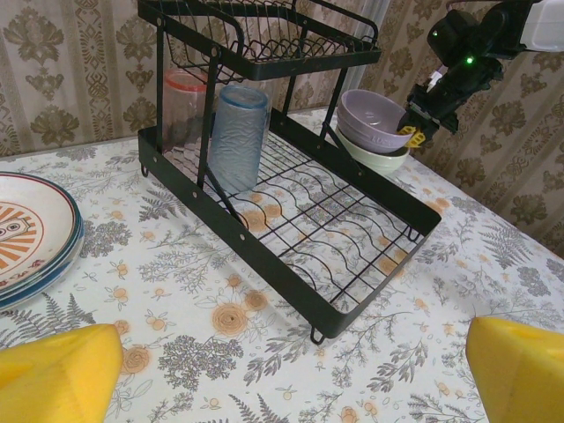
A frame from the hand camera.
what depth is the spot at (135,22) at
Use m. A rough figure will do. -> Roughly 0.54 metres
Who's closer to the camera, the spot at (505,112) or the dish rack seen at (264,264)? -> The dish rack seen at (264,264)
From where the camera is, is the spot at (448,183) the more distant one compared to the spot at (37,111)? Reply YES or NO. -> YES
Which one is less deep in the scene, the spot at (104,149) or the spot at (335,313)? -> The spot at (335,313)
